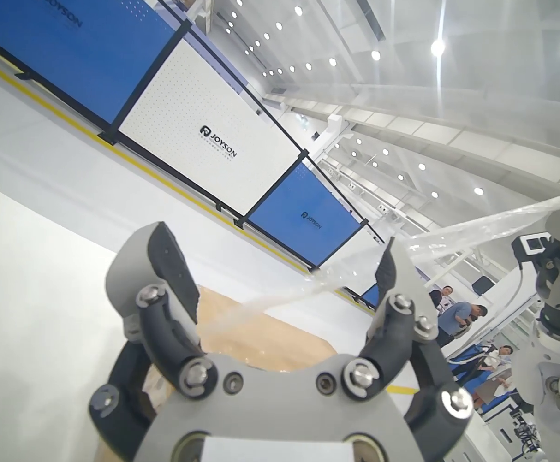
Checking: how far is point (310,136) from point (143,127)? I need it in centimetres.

624.0 centimetres

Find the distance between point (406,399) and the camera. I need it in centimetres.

250.6 centimetres

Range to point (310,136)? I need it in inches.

286.4 inches

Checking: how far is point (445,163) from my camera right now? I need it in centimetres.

535.1 centimetres

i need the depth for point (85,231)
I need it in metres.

1.134 metres

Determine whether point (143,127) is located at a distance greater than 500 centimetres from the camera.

no

